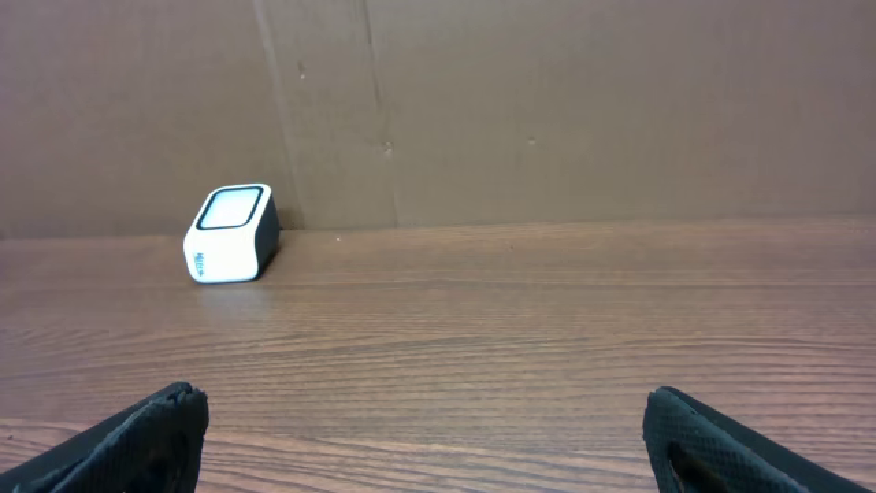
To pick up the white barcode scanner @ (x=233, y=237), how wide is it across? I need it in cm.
11.2

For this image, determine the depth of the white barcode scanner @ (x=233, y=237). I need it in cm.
53.1

